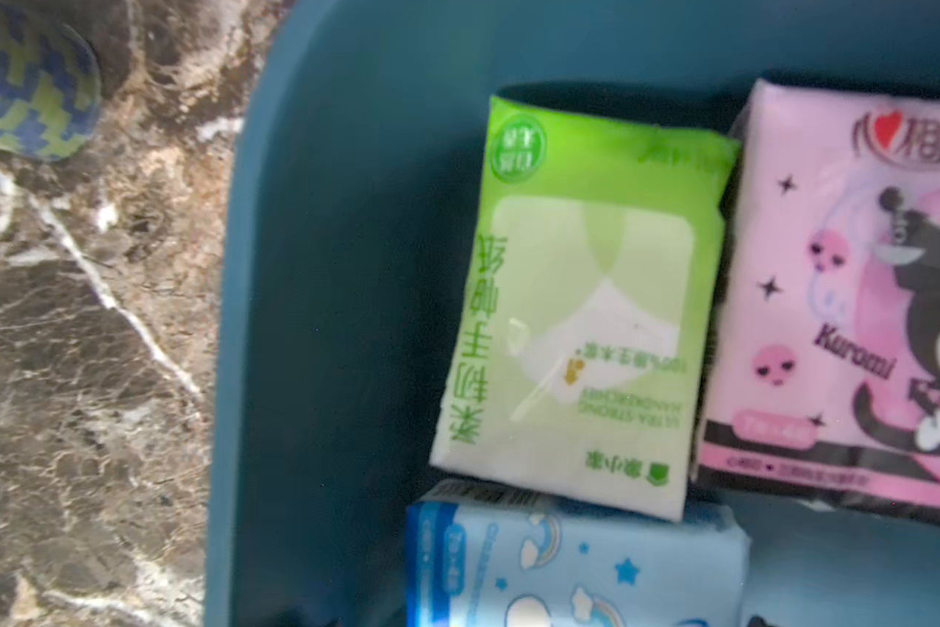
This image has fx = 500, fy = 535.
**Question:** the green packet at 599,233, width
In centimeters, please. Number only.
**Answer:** 4.6

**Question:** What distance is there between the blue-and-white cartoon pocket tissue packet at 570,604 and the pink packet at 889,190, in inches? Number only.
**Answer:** 3.5

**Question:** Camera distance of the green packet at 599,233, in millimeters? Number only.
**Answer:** 92

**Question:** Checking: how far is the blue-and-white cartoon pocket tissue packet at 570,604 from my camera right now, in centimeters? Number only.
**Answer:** 9.2

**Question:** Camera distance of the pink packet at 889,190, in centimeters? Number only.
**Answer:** 8.5

